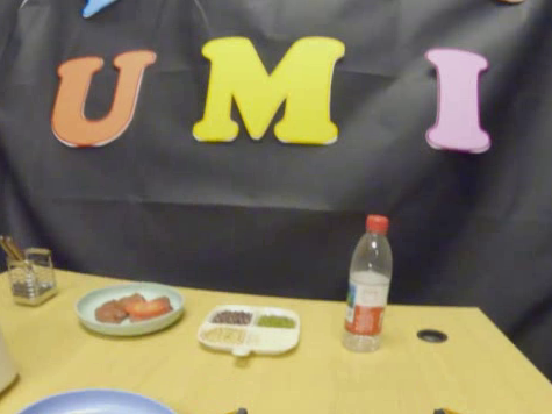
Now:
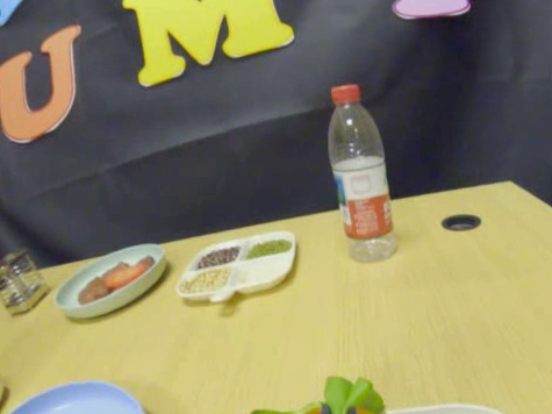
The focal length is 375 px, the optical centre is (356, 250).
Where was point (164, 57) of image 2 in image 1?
[221, 118]
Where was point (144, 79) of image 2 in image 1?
[198, 132]
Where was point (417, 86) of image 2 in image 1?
[425, 209]
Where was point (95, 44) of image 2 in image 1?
[165, 79]
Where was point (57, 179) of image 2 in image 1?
[87, 194]
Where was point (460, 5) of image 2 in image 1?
[482, 143]
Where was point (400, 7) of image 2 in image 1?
[431, 135]
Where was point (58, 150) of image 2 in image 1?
[98, 165]
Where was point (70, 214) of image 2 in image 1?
[88, 230]
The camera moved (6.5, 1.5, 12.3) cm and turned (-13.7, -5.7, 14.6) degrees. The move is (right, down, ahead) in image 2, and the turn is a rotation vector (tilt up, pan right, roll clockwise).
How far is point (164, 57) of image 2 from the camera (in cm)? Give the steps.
Match in image 1: (221, 118)
Lens distortion: too large to triangulate
Estimated depth ≈ 59.6 cm
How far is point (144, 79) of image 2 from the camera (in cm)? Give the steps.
Match in image 1: (198, 132)
Lens distortion: too large to triangulate
Estimated depth ≈ 61.0 cm
